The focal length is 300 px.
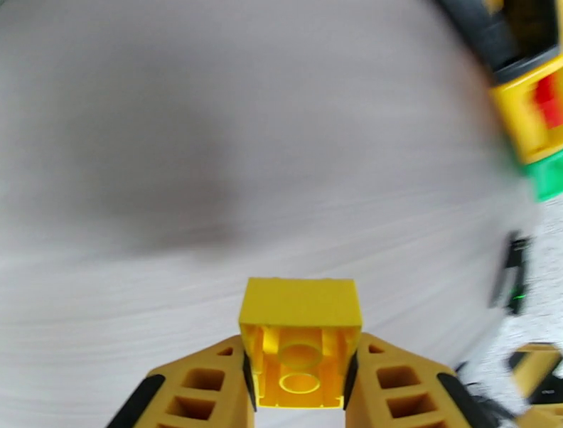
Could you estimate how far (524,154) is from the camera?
19.2cm

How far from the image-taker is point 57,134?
3.04 inches

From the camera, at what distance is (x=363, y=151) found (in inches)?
5.61

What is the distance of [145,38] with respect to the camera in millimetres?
81

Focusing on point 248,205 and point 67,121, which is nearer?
point 67,121

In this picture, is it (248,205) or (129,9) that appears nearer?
(129,9)

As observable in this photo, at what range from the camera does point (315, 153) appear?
13.0cm

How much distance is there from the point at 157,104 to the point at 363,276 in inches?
5.77

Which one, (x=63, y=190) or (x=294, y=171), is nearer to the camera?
(x=63, y=190)

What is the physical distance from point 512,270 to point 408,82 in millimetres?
354

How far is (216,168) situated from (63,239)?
0.07m

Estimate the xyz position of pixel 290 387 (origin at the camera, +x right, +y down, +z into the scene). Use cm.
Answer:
(0.2, 5.3, 8.1)

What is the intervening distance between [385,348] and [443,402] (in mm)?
30

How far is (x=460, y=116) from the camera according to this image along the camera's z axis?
0.18 meters

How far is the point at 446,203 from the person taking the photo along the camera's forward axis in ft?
0.65

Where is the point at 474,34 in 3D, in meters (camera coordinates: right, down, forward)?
(0.104, -0.097, 0.111)

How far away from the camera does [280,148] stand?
121mm
